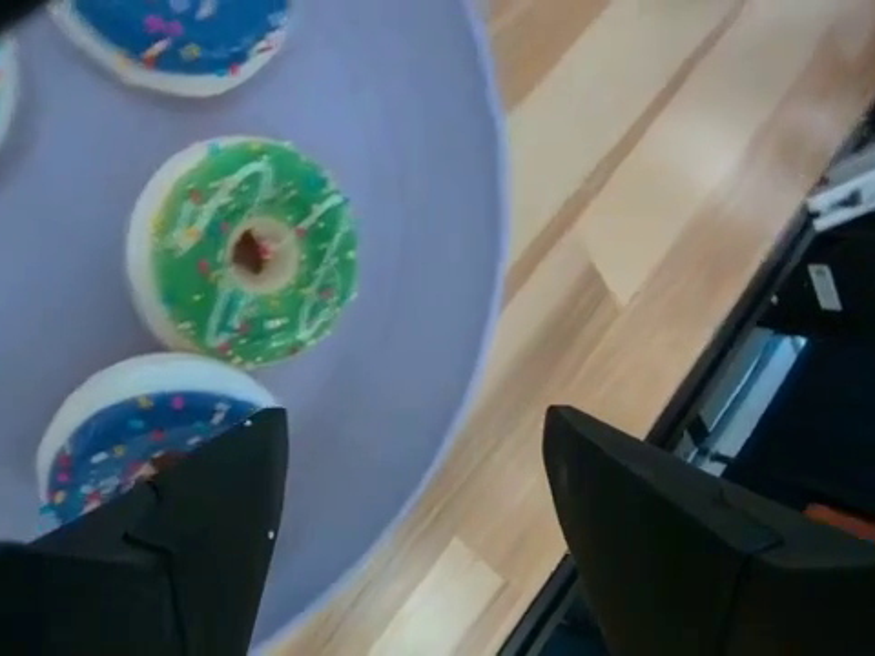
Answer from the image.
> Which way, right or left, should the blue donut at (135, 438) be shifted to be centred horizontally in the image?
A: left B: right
B
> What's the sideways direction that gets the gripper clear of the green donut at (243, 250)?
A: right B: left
A
